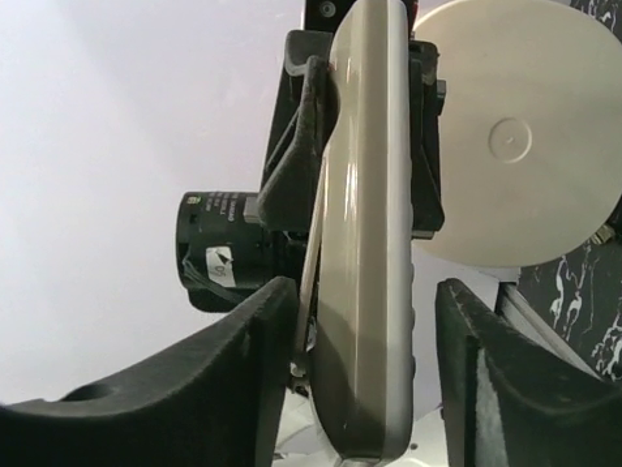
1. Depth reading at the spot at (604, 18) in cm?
55
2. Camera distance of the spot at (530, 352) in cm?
9
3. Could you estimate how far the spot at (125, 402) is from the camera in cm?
7
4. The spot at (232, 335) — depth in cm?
10
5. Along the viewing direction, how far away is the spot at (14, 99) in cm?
69
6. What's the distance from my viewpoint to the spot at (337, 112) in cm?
16
